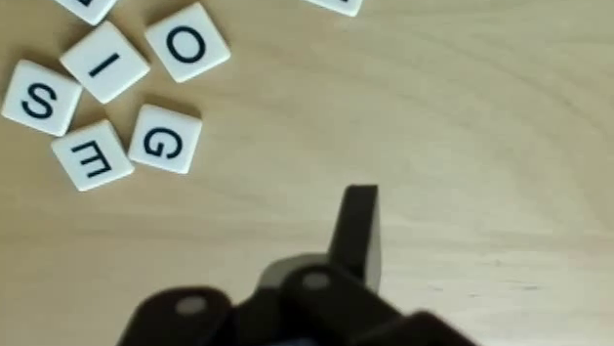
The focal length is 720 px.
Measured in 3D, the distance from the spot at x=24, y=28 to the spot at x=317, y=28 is 3.3 in.
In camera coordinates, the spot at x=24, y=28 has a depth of 8.9 in.
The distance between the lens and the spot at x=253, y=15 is 8.7 in.
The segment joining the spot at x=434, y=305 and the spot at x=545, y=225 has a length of 2.0 in.
